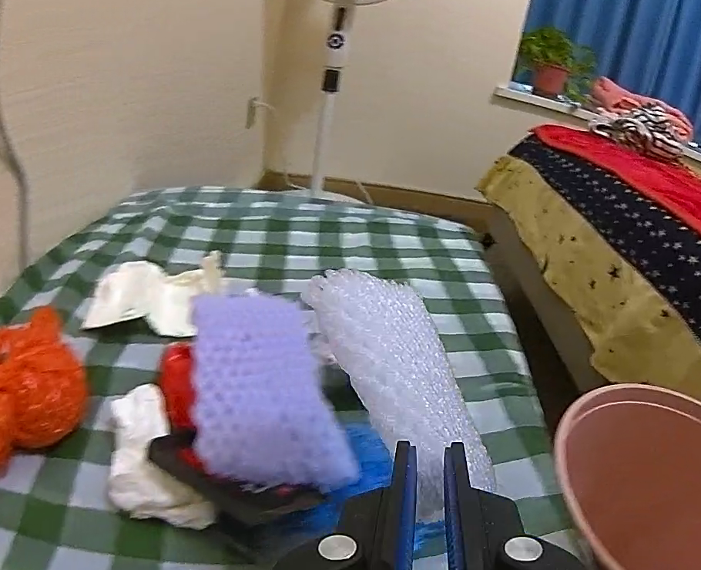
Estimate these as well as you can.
Prompt: From the camera, how far is the spot at (233, 251)? (Unit: cm) Digits only.
Response: 49.8

Prompt: Distance, the spot at (587, 75) to the spot at (502, 39)? (Unit: cm) Digits only.
Response: 60.8

Prompt: How far does the spot at (581, 420) sit from the spot at (196, 549)? (Unit: cm) Digits only.
Response: 30.1

Prompt: What's the depth to the spot at (296, 413)? (Unit: cm) Digits only.
Response: 23.5

Prompt: Find how much deeper the spot at (581, 420) is than the spot at (196, 549) in this image. (Unit: cm) Digits only.
Response: 13.7

